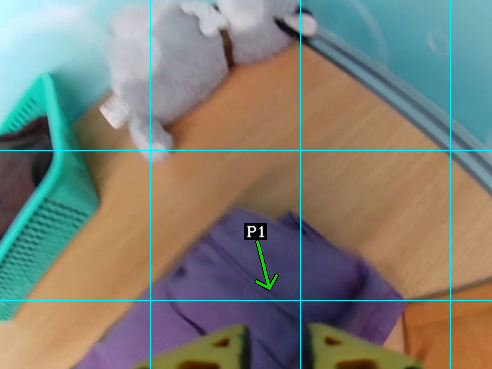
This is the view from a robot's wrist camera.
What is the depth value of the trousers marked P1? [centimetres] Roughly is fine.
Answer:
About 24 centimeters.
